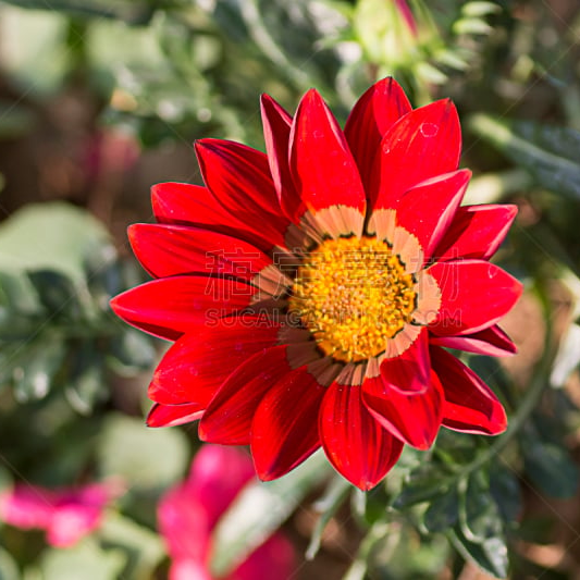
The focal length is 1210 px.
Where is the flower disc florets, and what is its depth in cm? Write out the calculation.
Pixel: (353, 297)
Edge pixels: (344, 237), (362, 359)
Size in the image = √((362 − 344)² + (359 − 237)²) = 123 px
Physical size ≈ 2.2 cm
Distance from the camera = focal length × physical size / size in the image = 1210 × 2.2 / 123 = 21.6 cm
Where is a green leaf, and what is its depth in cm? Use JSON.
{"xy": [565, 160], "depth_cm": 23.4}
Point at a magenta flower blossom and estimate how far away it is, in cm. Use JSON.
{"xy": [58, 509], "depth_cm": 28.3}
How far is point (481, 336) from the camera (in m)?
0.194
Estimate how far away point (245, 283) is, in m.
0.216
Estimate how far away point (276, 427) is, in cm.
20.1
